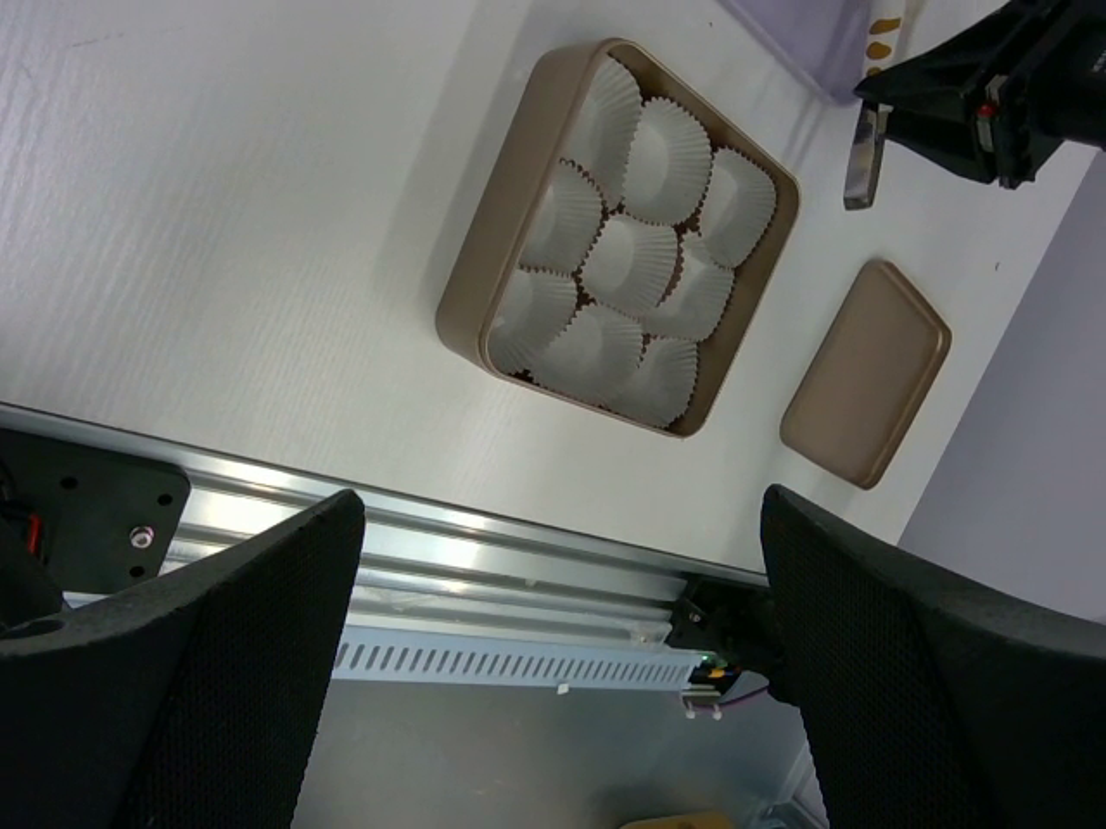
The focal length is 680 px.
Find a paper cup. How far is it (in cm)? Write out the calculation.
Position in the image: (669, 151)
Endpoints: (657, 222), (680, 107)
Span in pixels = sqrt((680 - 657)^2 + (222 - 107)^2) = 117 px
True span: about 6.7 cm
Distance = focal length * true span / span in pixels = 680 * 6.7 / 117 = 38.9 cm
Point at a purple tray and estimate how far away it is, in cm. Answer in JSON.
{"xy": [816, 35], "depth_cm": 46.6}
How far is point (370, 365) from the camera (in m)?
0.37
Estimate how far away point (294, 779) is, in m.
0.11
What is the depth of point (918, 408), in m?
0.70
